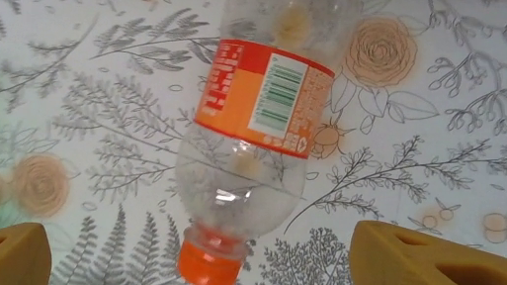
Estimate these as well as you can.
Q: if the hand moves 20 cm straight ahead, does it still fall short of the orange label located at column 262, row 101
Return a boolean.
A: False
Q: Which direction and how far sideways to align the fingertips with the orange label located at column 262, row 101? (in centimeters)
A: 2.6 cm to the right
